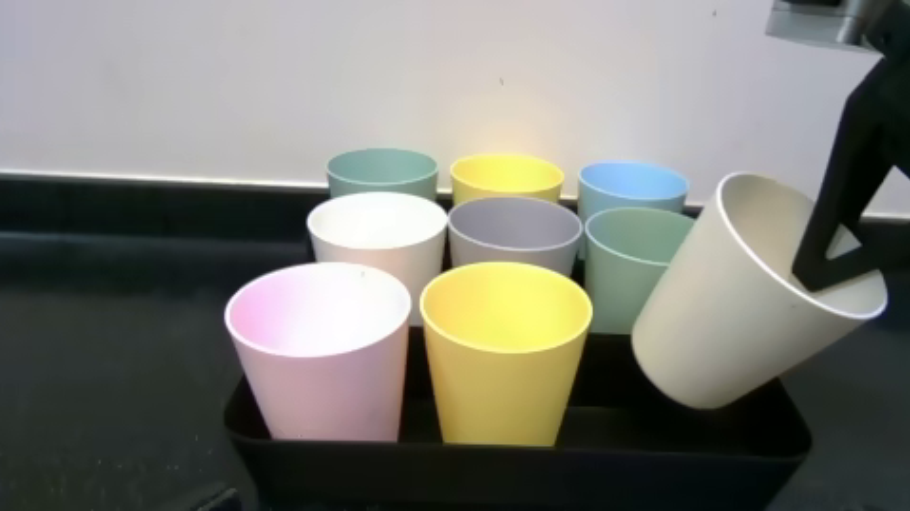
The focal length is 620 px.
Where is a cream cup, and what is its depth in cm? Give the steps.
Location: (745, 295)
Endpoints: (684, 241), (798, 361)
Size in the image = √((798 − 684)² + (361 − 241)²) = 166 px
Physical size ≈ 7.0 cm
Distance from the camera = focal length × physical size / size in the image = 620 × 7.0 / 166 = 26.1 cm
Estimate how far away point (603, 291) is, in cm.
35.8
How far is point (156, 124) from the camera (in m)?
0.51
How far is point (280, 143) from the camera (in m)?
0.52
